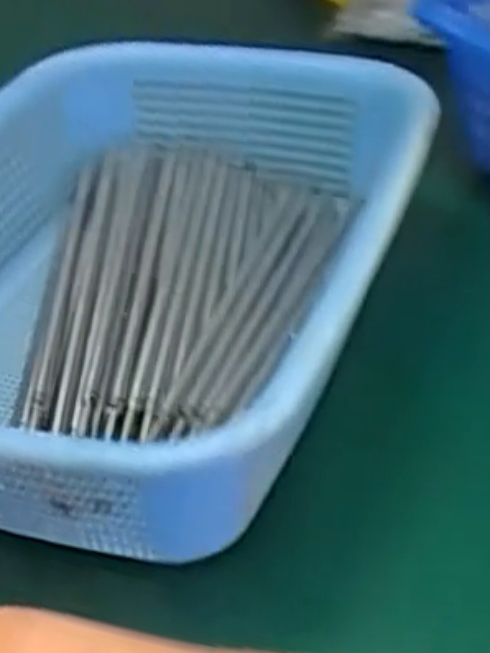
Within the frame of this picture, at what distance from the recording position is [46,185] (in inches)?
23.76

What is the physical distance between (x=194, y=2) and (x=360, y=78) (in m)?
0.333

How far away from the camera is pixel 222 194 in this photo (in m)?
0.581

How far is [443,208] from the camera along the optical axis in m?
0.595

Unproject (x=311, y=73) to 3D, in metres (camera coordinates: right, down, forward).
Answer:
(0.037, -0.141, 0.577)

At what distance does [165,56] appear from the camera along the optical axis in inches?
23.30

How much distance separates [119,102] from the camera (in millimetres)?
603

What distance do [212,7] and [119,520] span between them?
564 millimetres

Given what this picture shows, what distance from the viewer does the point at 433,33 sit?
22.57 inches

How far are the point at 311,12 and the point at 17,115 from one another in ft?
0.977

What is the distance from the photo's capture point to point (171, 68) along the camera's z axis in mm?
595

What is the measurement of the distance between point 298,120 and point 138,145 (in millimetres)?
94

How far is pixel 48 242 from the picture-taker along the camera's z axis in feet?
1.968

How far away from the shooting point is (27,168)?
589 mm

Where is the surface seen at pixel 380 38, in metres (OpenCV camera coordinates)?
(0.097, -0.206, 0.749)

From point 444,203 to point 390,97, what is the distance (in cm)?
7.2

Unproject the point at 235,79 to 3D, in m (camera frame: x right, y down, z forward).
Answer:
(-0.006, -0.141, 0.593)
